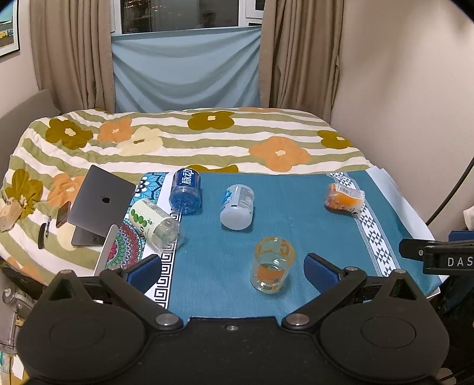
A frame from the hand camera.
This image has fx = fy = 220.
Q: quick one: x, y, z of the cup from the camera in cm? axes x right, y up, z forward.
A: [5.4, -7.7, 28.2]
